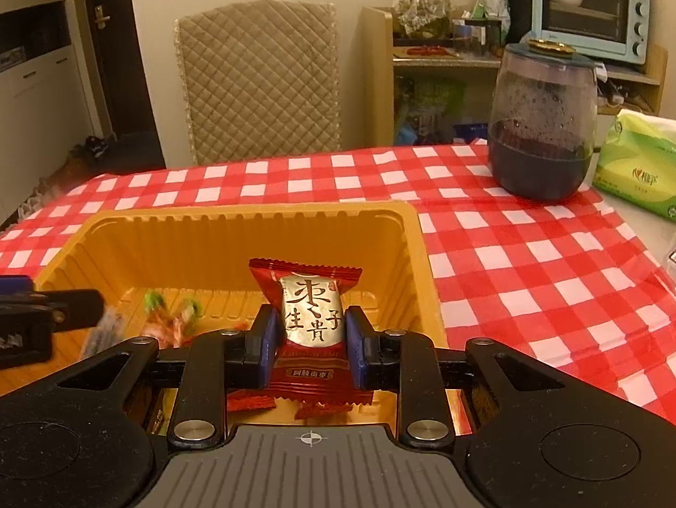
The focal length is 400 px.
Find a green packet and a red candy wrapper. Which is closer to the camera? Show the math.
Green packet: pixel (646, 167), depth ≈ 34.8 cm
Red candy wrapper: pixel (310, 369), depth ≈ 12.7 cm
Depths: 12.7 < 34.8
Answer: red candy wrapper
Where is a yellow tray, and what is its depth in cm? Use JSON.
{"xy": [197, 251], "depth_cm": 30.9}
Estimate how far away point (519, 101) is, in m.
0.353
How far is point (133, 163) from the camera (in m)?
2.536
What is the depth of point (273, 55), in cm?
98.7
